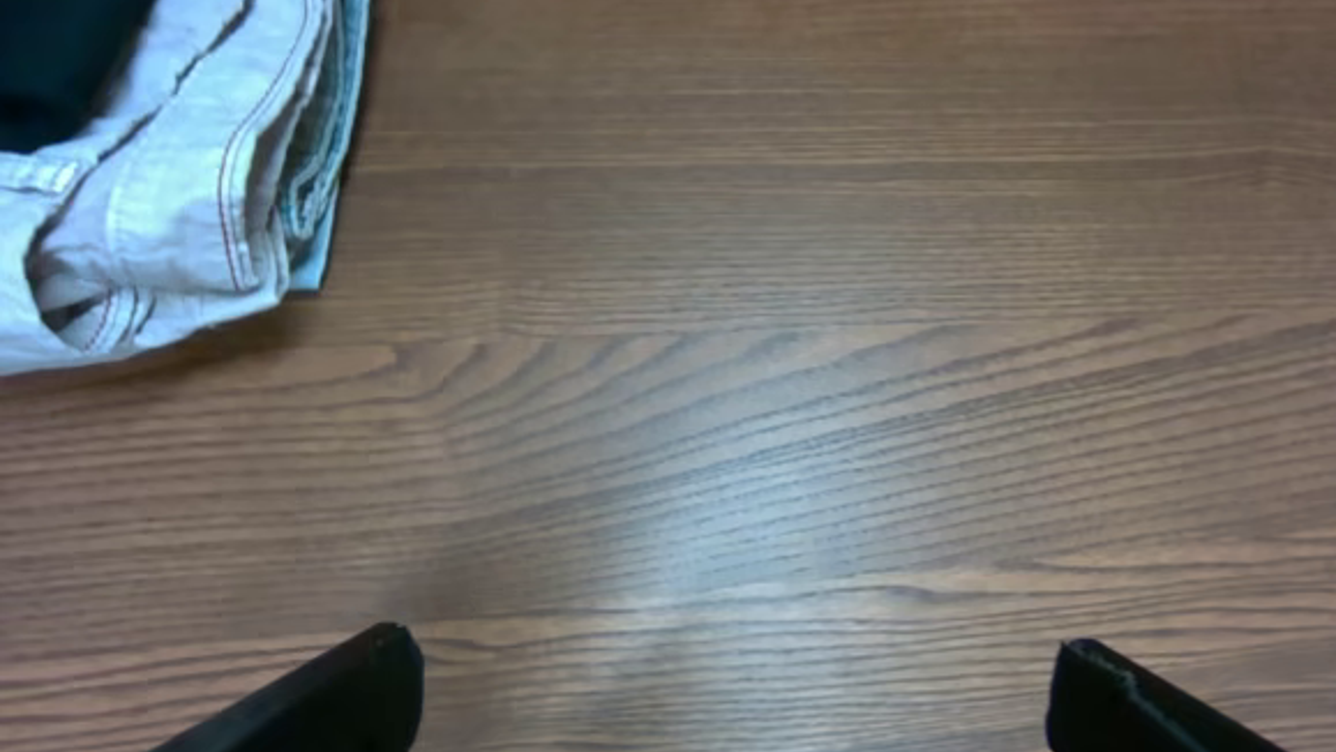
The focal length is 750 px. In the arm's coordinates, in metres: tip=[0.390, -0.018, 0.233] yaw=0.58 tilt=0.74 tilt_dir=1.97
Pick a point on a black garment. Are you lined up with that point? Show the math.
Black garment: pixel (70, 21)
Going straight down, the gripper lands at: (649, 622)
Gap right in the image ≈ -0.202 m
Gap up in the image ≈ 0.190 m
Image right, in the arm's axes = (cos(yaw), sin(yaw)) = (cos(0.58), sin(0.58)) = (0.836, 0.548)
Image up, in the arm's axes = (-sin(yaw), cos(yaw)) = (-0.548, 0.836)
Move = gap right × image right + gap up × image up = -0.202 × (0.836, 0.548) + 0.190 × (-0.548, 0.836) = (-0.273, 0.048) m
Target = tip + move = (0.390, -0.018) + (-0.273, 0.048) = (0.117, 0.030) m
Distance to move = √((-0.273)² + 0.048²) = 0.277 m
Lined up (within 0.02 m)? 0.277 ≥ 0.02, so no
